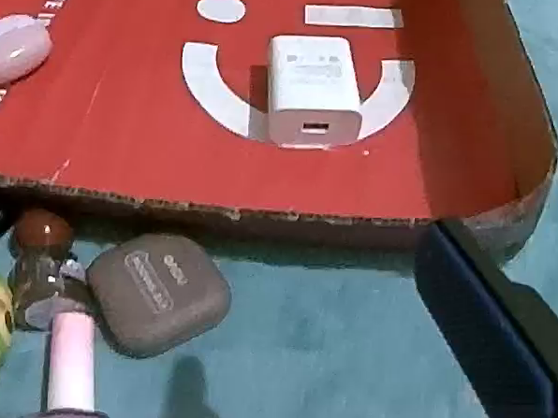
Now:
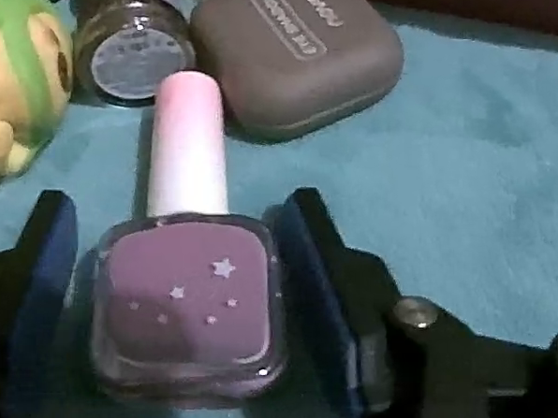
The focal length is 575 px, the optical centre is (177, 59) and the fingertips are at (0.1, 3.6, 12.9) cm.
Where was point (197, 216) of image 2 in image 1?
[73, 411]
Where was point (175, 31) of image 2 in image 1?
[77, 292]
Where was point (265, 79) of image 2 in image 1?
[134, 325]
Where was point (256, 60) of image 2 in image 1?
[128, 311]
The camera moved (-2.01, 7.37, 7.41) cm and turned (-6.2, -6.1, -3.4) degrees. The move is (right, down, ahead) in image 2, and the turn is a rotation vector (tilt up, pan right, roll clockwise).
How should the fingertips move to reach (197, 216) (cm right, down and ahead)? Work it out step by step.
Same point in image 1: (73, 411)
Lens distortion: too large to triangulate
Depth ≈ 10.7 cm
Right of the camera = (x - centre x) · depth / focal length = (197 - 177) · 10.7 / 575 = 0.4 cm
Down from the camera = (y - centre y) · depth / focal length = (216 - 59) · 10.7 / 575 = 2.9 cm
From the fingertips = (right, down, depth) - fingertips = (0.4, 2.9, 10.7) - (0.1, 3.6, 12.9) = (0.3, -0.7, -2.2) cm
If I closed now, would that point be between the fingertips? maybe
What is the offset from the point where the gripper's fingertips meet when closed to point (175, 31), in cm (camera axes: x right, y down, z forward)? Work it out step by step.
Same point in image 1: (77, 292)
Lens distortion: too large to triangulate
Depth ≈ 14.5 cm
Right of the camera = (x - centre x) · depth / focal length = (175 - 177) · 14.5 / 575 = -0.1 cm
Down from the camera = (y - centre y) · depth / focal length = (31 - 59) · 14.5 / 575 = -0.7 cm
From the fingertips = (right, down, depth) - fingertips = (-0.1, -0.7, 14.5) - (0.1, 3.6, 12.9) = (-0.2, -4.3, 1.6) cm
If I closed now, would that point be between the fingertips? no
